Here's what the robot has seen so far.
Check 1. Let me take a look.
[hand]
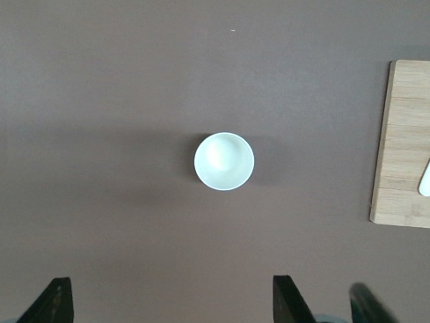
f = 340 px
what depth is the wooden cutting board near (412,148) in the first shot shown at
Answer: 498 mm
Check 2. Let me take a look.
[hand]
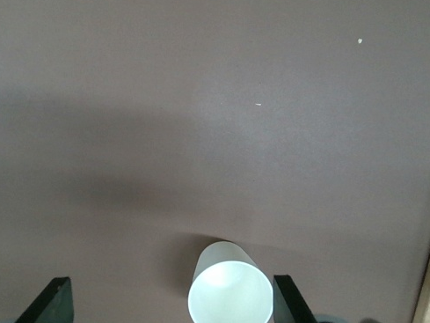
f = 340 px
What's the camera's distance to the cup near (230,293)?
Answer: 370 mm
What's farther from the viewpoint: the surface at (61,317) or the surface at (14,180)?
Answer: the surface at (14,180)
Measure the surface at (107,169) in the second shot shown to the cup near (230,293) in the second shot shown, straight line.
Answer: 189 mm
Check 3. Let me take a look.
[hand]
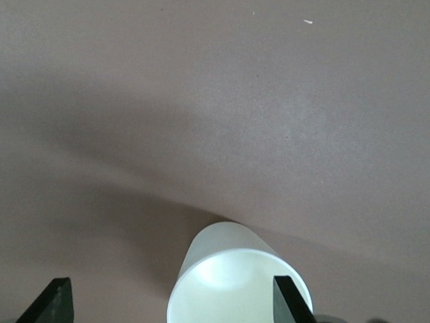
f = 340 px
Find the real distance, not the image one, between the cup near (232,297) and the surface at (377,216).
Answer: 124 mm
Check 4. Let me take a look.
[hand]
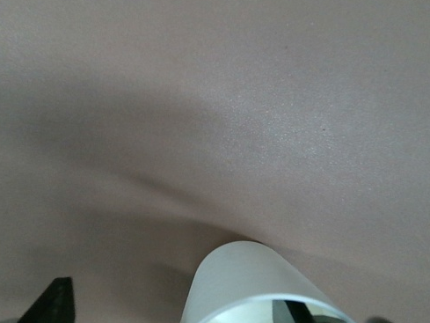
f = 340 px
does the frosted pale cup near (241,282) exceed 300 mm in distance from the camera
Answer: no
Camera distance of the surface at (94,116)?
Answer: 181 mm
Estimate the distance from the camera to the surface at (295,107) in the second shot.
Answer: 369 mm
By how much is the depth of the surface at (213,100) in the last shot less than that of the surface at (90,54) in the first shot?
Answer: 316 mm
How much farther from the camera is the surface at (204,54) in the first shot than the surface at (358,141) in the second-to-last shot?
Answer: 244 mm
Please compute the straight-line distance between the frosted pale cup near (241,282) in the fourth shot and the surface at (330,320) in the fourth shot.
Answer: 34 mm
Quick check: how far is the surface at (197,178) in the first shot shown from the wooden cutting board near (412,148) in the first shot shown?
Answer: 313 mm
